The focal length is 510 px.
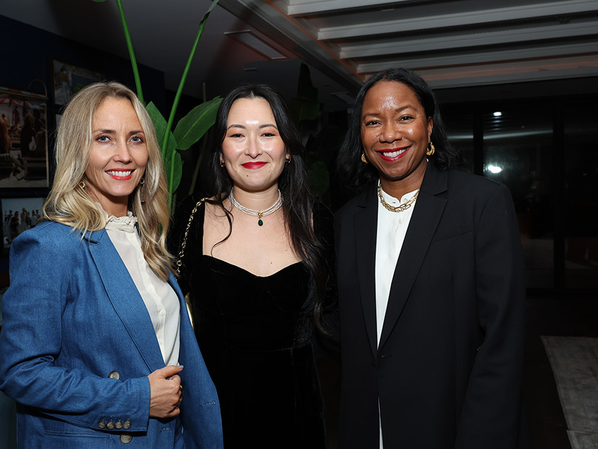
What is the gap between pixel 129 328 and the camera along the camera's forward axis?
1226 mm

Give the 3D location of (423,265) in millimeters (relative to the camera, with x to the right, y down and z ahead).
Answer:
(381, 126, 1576)

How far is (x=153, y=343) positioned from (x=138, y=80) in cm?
138

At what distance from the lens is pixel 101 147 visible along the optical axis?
4.25 ft

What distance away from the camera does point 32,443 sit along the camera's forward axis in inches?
48.0

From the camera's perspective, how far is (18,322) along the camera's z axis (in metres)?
1.11

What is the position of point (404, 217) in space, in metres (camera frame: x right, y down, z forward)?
(0.35, -0.02, 1.72)

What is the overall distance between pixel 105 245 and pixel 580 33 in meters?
4.74

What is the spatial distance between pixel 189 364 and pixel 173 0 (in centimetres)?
291

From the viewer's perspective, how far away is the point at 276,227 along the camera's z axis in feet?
6.19

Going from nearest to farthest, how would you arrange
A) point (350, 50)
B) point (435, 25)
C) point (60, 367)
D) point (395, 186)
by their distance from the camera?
1. point (60, 367)
2. point (395, 186)
3. point (435, 25)
4. point (350, 50)

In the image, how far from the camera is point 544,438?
337cm

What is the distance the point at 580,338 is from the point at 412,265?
4937 millimetres

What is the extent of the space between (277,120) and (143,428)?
1070 millimetres

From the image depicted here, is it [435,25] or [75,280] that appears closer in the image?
[75,280]

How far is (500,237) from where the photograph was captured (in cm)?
150

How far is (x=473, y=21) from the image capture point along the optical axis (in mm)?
4188

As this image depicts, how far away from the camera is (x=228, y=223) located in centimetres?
187

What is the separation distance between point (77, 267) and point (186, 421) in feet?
1.95

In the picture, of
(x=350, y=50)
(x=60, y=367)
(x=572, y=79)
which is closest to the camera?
(x=60, y=367)

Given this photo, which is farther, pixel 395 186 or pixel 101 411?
pixel 395 186

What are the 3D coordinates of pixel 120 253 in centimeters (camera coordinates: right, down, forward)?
(-48, 8, 135)
